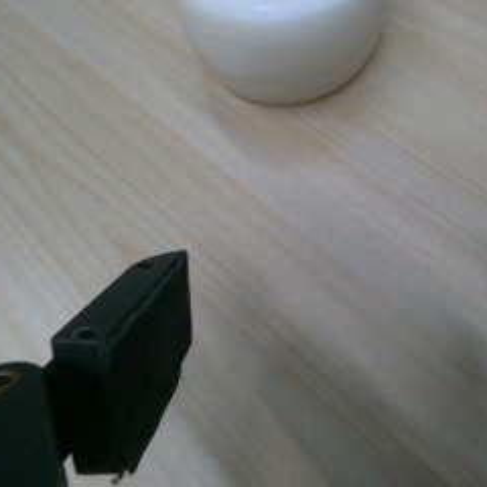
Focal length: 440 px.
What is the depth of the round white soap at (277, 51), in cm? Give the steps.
Actual size ≈ 5.4 cm
Edge pixels: (197, 51), (370, 51)
Size in pixels = 370 − 197 = 173 px
Distance = focal length × actual size / size in pixels = 440 × 5.4 / 173 = 13.7 cm
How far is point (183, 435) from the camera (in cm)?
11.7
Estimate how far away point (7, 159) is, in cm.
15.3
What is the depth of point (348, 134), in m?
0.144
